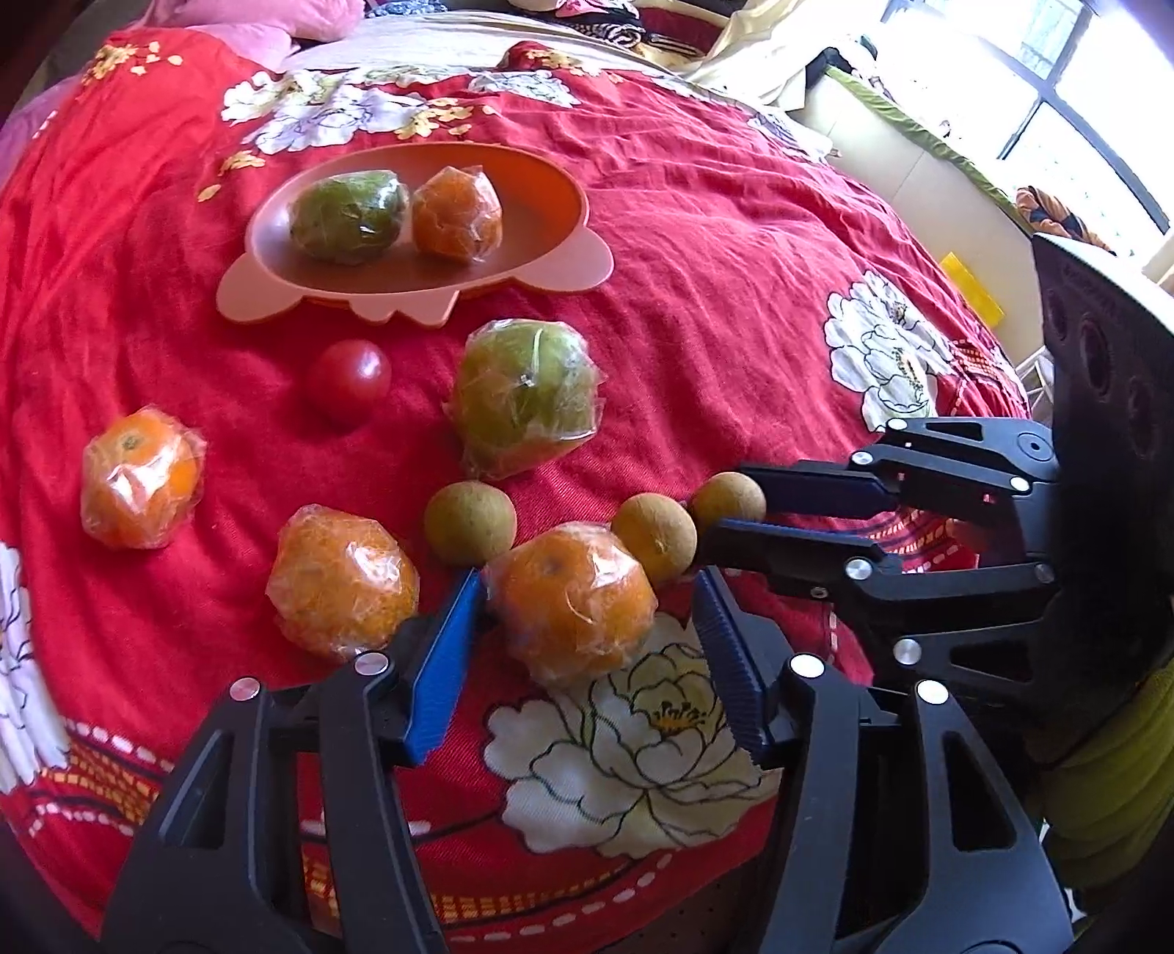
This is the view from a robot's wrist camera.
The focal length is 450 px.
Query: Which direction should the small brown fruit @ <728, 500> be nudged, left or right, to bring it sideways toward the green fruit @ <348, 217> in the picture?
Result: Left
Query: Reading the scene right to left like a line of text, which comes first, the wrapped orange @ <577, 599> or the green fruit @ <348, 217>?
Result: The wrapped orange
